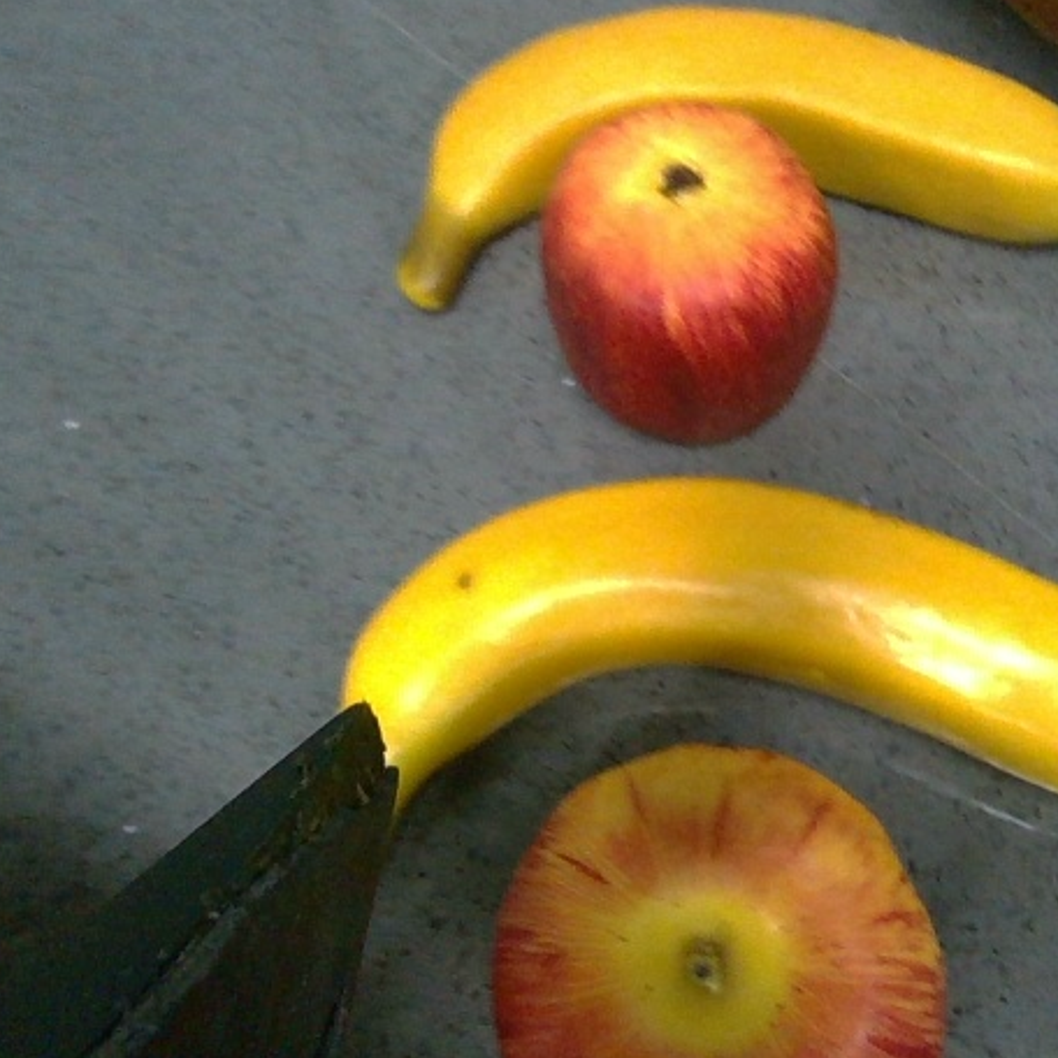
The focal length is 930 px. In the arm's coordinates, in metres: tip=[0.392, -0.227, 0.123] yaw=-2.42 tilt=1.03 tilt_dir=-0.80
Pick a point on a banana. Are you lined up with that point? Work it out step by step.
Banana: pixel (820, 592)
Where the gripper would land, going straight down: (743, 801)
Gap right in the image ≈ 0.016 m
Gap up in the image ≈ 0.044 m
Image right, in the arm's axes = (cos(yaw), sin(yaw)) = (cos(-2.42), sin(-2.42)) = (-0.751, -0.661)
Image up, in the arm's axes = (-sin(yaw), cos(yaw)) = (0.661, -0.751)
Move = gap right × image right + gap up × image up = 0.016 × (-0.751, -0.661) + 0.044 × (0.661, -0.751) = (0.017, -0.044) m
Target = tip + move = (0.392, -0.227) + (0.017, -0.044) = (0.409, -0.271) m
Distance to move = √(0.017² + (-0.044)²) = 0.047 m
Lined up (within 0.02 m)? 0.047 ≥ 0.02, so no
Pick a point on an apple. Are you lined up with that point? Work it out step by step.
Apple: pixel (711, 906)
Where the gripper would land, going straight down: (743, 801)
Gap right in the image ≈ -0.005 m
Gap up in the image ≈ -0.014 m
Image right, in the arm's axes = (cos(yaw), sin(yaw)) = (cos(-2.42), sin(-2.42)) = (-0.751, -0.661)
Image up, in the arm's axes = (-sin(yaw), cos(yaw)) = (0.661, -0.751)
Move = gap right × image right + gap up × image up = -0.005 × (-0.751, -0.661) + (-0.014) × (0.661, -0.751) = (-0.005, 0.014) m
Target = tip + move = (0.392, -0.227) + (-0.005, 0.014) = (0.387, -0.213) m
Distance to move = √((-0.005)² + 0.014²) = 0.015 m
Lined up (within 0.02 m)? 0.015 < 0.02, so yes
